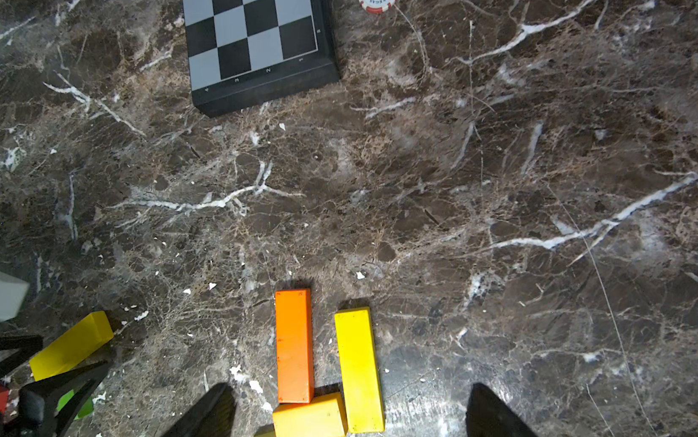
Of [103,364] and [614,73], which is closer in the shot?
[614,73]

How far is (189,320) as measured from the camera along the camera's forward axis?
0.919ft

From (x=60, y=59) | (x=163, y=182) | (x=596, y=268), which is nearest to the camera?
(x=596, y=268)

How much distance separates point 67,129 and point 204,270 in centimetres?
24.3

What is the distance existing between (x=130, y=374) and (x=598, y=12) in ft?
1.761

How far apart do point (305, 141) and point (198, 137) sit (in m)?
0.119

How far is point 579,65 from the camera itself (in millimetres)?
245

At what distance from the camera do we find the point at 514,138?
0.247m

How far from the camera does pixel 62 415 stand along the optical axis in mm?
217

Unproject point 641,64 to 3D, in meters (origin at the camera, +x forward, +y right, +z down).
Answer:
(0.237, 0.238, -0.117)

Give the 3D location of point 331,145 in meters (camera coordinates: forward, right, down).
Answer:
(0.276, -0.017, -0.065)

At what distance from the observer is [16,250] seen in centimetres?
32.9

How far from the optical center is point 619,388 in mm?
210

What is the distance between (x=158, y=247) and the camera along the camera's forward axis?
0.296 meters

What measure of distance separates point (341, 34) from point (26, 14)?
41.9 cm

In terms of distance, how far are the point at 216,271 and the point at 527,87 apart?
32.7 centimetres

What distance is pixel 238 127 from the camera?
297 mm

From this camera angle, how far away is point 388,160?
264 mm

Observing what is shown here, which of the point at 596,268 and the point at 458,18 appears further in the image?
the point at 458,18

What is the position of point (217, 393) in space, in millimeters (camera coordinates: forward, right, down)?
(84, -40, 49)

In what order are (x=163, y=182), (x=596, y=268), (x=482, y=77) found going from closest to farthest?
1. (x=596, y=268)
2. (x=482, y=77)
3. (x=163, y=182)

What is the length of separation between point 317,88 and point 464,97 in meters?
0.138

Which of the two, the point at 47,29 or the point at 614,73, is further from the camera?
the point at 47,29
